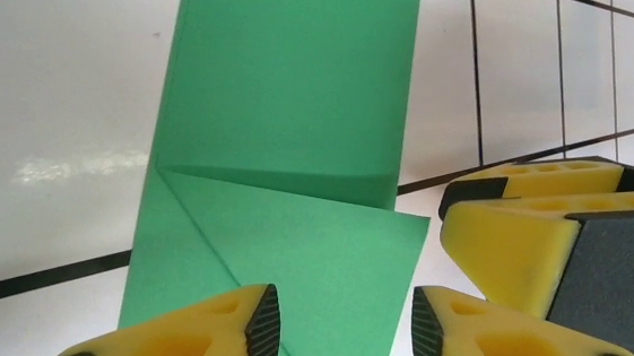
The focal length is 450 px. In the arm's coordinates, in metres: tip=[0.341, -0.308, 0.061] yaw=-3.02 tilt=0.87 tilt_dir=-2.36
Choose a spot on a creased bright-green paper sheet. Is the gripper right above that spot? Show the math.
Creased bright-green paper sheet: at (271, 179)
Where the gripper would land: (225, 262)
Gap right in the picture: about 0.016 m
Gap up in the picture: about 0.024 m
Picture right, in the arm's axes = (cos(yaw), sin(yaw)) = (cos(-3.02), sin(-3.02)) = (-0.993, -0.121)
Picture up, in the arm's axes = (-sin(yaw), cos(yaw)) = (0.121, -0.993)
Move = gap right * picture right + gap up * picture up = 0.016 * (-0.993, -0.121) + 0.024 * (0.121, -0.993) = (-0.013, -0.026) m
Target = tip + move = (0.341, -0.308) + (-0.013, -0.026) = (0.328, -0.334) m
Distance to move = sqrt((-0.013)^2 + (-0.026)^2) = 0.029 m
Lined up (within 0.02 m)? 0.029 >= 0.02, so no
